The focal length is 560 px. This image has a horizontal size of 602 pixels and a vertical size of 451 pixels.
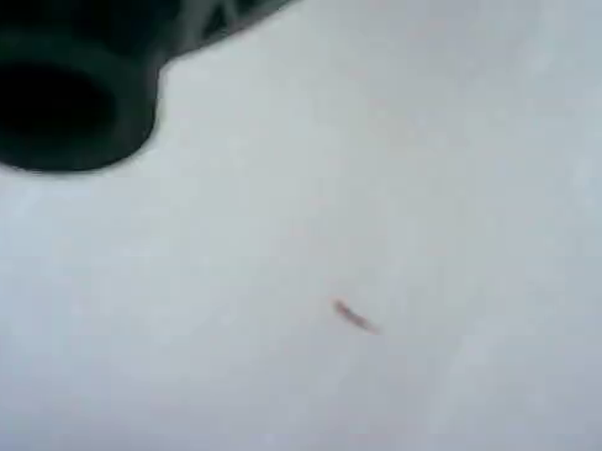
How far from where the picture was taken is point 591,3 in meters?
0.179

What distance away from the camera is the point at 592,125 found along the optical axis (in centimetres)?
19.3

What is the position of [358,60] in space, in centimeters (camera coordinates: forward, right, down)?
(18.8, 1.9, -5.6)

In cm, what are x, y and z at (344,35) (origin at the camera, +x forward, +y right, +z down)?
(18.5, 1.5, -6.4)

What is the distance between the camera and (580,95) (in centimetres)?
19.0

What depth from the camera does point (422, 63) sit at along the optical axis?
187mm

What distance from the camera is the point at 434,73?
0.618ft

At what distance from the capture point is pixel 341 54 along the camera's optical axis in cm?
18.7

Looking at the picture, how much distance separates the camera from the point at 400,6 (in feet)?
0.596

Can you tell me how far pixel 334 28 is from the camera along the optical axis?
0.184 metres
